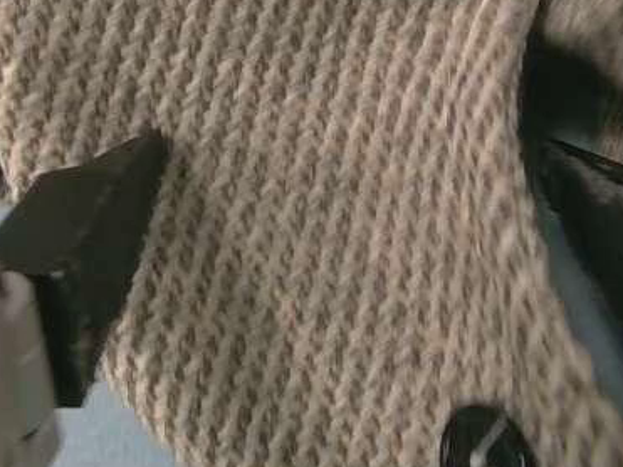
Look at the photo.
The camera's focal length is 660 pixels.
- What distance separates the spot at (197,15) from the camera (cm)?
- 13.4 cm.
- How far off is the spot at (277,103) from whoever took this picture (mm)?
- 137 mm.
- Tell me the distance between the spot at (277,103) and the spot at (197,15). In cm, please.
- 2.5 cm.
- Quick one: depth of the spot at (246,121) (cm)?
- 13.8 cm.
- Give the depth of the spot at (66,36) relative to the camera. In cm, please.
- 13.1 cm.
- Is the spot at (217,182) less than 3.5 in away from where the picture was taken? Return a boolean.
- False
